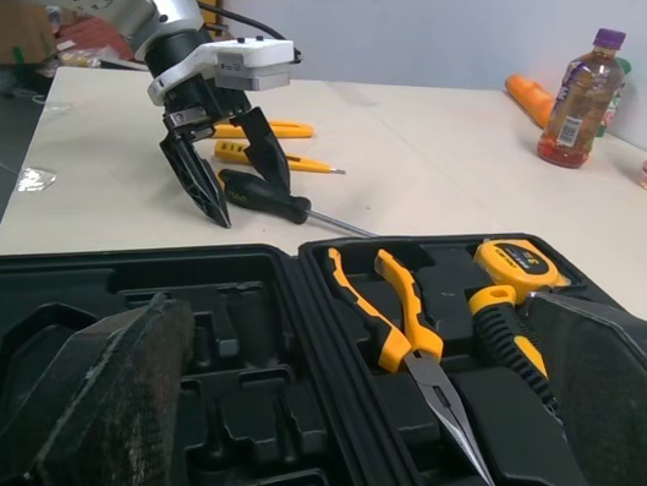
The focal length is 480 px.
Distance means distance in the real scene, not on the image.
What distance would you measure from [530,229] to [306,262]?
239 mm

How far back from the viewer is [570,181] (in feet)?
1.780

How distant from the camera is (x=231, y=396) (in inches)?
8.07

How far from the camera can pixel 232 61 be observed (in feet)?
1.058

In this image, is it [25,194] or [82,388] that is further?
[25,194]

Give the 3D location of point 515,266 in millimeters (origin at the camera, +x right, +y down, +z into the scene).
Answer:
(121, 15, 303)

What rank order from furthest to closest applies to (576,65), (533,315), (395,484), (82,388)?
(576,65) → (395,484) → (533,315) → (82,388)

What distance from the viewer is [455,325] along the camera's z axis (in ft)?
0.855

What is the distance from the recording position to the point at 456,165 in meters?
0.531

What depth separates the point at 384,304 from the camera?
270 millimetres

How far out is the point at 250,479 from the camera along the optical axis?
0.185 metres

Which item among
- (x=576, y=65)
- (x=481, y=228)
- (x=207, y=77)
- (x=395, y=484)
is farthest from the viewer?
(x=576, y=65)

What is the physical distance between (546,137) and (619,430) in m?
0.588

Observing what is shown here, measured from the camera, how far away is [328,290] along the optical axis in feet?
0.862

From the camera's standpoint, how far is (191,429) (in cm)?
18.9

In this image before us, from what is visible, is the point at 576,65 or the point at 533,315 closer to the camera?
the point at 533,315

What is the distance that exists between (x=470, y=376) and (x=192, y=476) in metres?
0.129

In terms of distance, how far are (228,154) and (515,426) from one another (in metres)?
0.343

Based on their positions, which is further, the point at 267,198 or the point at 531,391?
the point at 267,198

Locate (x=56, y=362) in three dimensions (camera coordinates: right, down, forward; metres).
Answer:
(-0.036, 0.016, 0.065)

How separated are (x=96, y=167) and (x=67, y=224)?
0.316 feet

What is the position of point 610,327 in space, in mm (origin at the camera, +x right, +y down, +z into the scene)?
(44, 13, 71)

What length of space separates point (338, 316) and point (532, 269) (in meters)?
0.140
